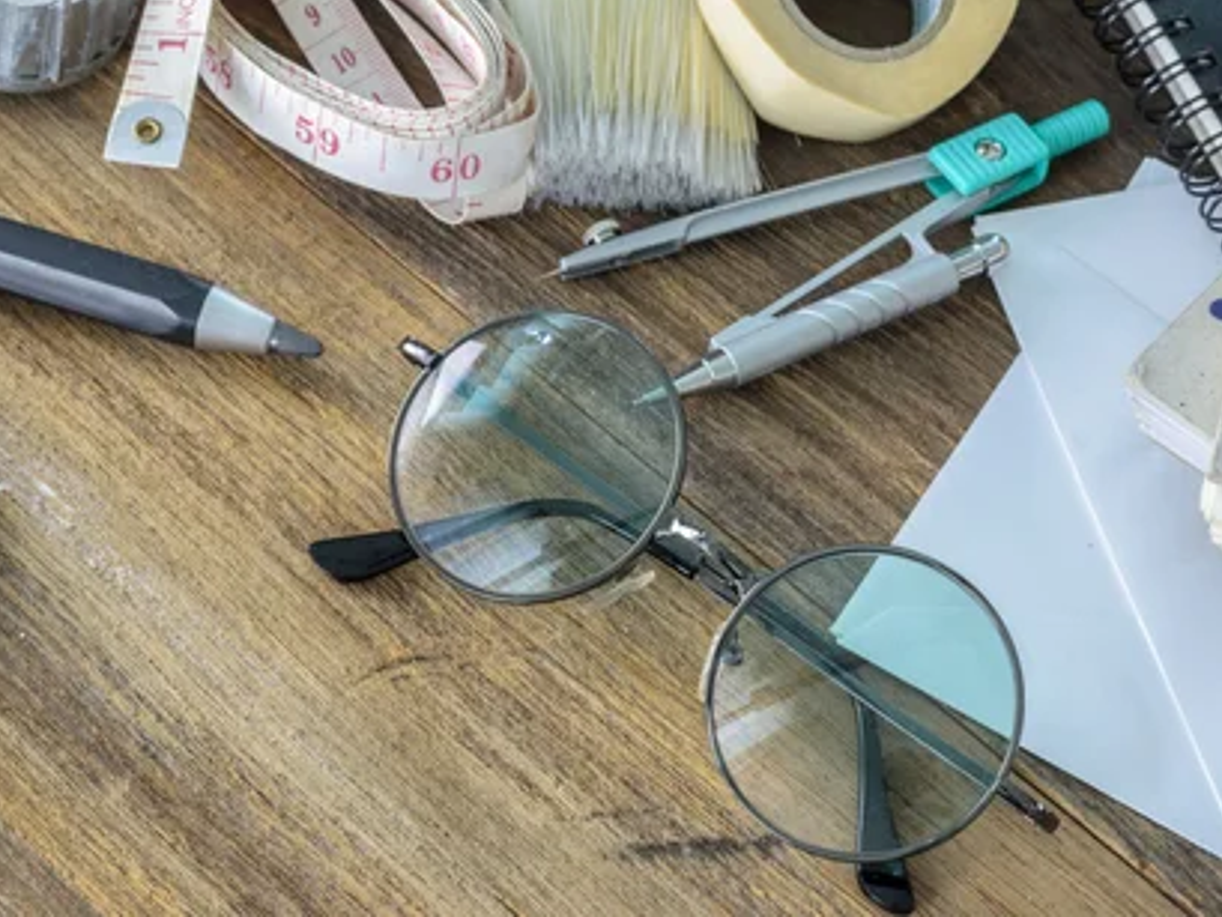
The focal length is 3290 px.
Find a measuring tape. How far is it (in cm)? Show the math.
Location: (339, 58)
Endpoints: (147, 1), (533, 126)
Apparent size = sqrt((533 - 147)**2 + (126 - 1)**2) = 406 px
True size ~ 7.2 cm
Distance from the camera = focal length * true size / apparent size = 3290 * 7.2 / 406 = 58.3 cm
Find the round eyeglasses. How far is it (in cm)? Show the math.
Location: (796, 646)
Endpoints: (407, 353), (1053, 825)
Apparent size = sqrt((1053 - 407)**2 + (825 - 353)**2) = 800 px
True size ~ 13.5 cm
Distance from the camera = focal length * true size / apparent size = 3290 * 13.5 / 800 = 55.5 cm
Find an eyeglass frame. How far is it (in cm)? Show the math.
Location: (718, 583)
Endpoints: (401, 404), (1053, 816)
Apparent size = sqrt((1053 - 401)**2 + (816 - 404)**2) = 771 px
True size ~ 13.1 cm
Distance from the camera = focal length * true size / apparent size = 3290 * 13.1 / 771 = 55.9 cm
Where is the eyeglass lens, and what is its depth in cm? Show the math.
Location: (864, 703)
Endpoints: (715, 664), (1011, 742)
Apparent size = sqrt((1011 - 715)**2 + (742 - 664)**2) = 306 px
True size ~ 5.1 cm
Distance from the camera = focal length * true size / apparent size = 3290 * 5.1 / 306 = 54.8 cm
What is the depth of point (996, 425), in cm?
58.9
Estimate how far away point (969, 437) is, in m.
0.59
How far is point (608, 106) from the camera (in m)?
0.60
